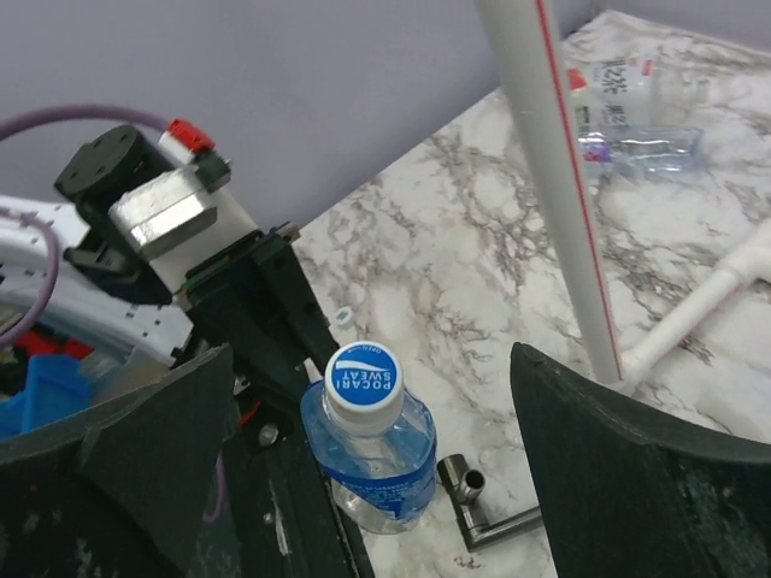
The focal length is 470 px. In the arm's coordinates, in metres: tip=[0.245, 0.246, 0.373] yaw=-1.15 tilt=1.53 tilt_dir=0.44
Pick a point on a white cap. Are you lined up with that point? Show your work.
White cap: pixel (363, 376)
Spot straight below the gripper: (408, 392)
Error right in the image ≈ -0.014 m
Error up in the image ≈ 0.006 m
Image right, in the arm's axes = (cos(yaw), sin(yaw)) = (cos(-1.15), sin(-1.15)) = (0.408, -0.913)
Image up, in the arm's axes = (-sin(yaw), cos(yaw)) = (0.913, 0.408)
Move = error right × image right + error up × image up = -0.014 × (0.408, -0.913) + 0.006 × (0.913, 0.408) = (0.000, 0.015) m
Target = tip + move = (0.245, 0.246) + (0.000, 0.015) = (0.245, 0.261) m
Distance to move = √(0.000² + 0.015²) = 0.015 m
Lined up (within 0.02 m)? 0.015 < 0.02, so yes
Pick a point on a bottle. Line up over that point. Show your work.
Bottle: pixel (370, 432)
Spot straight below the gripper: (408, 392)
Error right in the image ≈ -0.021 m
Error up in the image ≈ -0.007 m
Image right, in the arm's axes = (cos(yaw), sin(yaw)) = (cos(-1.15), sin(-1.15)) = (0.408, -0.913)
Image up, in the arm's axes = (-sin(yaw), cos(yaw)) = (0.913, 0.408)
Move = error right × image right + error up × image up = -0.021 × (0.408, -0.913) + (-0.007) × (0.913, 0.408) = (-0.015, 0.016) m
Target = tip + move = (0.245, 0.246) + (-0.015, 0.016) = (0.230, 0.262) m
Distance to move = √((-0.015)² + 0.016²) = 0.022 m
Lined up before moving (within 0.02 m)? 0.022 ≥ 0.02, so no
